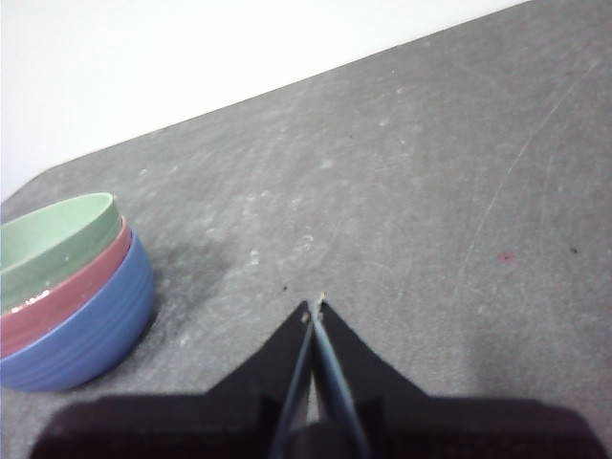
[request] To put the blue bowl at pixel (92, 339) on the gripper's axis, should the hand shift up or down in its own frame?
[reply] Down.
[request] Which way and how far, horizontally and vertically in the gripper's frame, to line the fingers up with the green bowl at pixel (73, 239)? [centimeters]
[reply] Left 15.2 centimeters, then down 3.4 centimeters.
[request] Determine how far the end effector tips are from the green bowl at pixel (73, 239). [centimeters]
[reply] 20.8 centimeters.
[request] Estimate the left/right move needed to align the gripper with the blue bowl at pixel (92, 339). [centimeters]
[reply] Left 14.8 centimeters.
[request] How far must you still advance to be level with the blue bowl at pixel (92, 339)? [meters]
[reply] 0.128 meters.
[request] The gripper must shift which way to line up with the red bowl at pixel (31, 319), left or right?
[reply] Left.
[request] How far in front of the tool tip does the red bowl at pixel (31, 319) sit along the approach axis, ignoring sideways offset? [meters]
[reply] 0.111 meters.
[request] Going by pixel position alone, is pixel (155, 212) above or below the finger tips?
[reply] Above.
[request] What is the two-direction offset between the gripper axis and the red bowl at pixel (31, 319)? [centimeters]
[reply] Left 17.2 centimeters, then down 7.5 centimeters.
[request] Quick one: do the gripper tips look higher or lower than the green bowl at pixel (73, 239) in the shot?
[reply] Lower.
